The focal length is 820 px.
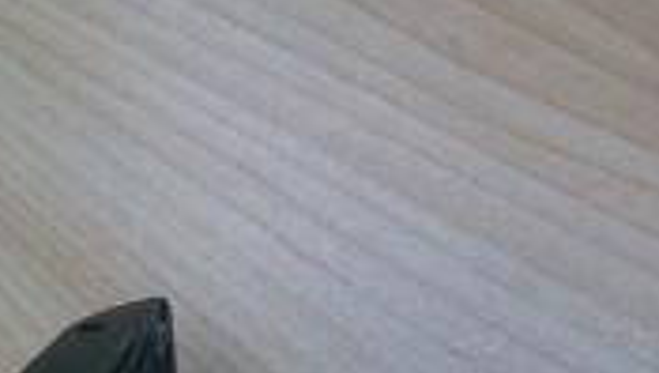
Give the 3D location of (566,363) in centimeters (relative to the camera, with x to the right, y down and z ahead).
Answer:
(3.2, 2.4, 10.6)

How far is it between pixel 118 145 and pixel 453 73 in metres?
0.06

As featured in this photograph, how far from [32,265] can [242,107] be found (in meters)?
0.04

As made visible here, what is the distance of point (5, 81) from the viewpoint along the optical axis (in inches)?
5.68

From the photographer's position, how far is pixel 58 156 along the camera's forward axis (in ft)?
0.44

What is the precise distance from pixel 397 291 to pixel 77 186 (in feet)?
0.17

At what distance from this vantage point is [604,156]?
12.6 centimetres

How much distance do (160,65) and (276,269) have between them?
4.6 cm

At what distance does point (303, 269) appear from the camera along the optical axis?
0.387 feet

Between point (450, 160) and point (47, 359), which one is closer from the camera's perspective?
point (47, 359)

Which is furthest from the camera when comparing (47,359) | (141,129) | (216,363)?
(141,129)

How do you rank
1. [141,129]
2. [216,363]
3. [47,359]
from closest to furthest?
[47,359]
[216,363]
[141,129]

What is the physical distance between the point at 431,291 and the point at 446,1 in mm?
59

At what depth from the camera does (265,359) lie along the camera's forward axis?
11.0cm

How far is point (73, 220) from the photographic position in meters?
0.13

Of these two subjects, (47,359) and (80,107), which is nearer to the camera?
(47,359)

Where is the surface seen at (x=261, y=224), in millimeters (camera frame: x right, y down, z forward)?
(-10, 6, 123)

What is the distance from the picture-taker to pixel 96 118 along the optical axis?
13.8 cm

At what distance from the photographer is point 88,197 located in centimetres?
12.8

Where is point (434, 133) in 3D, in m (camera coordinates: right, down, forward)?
(0.017, -0.008, 0.131)

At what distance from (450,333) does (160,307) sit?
42 millimetres

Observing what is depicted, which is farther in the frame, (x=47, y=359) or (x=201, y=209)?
(x=201, y=209)

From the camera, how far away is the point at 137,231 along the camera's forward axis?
0.12 meters
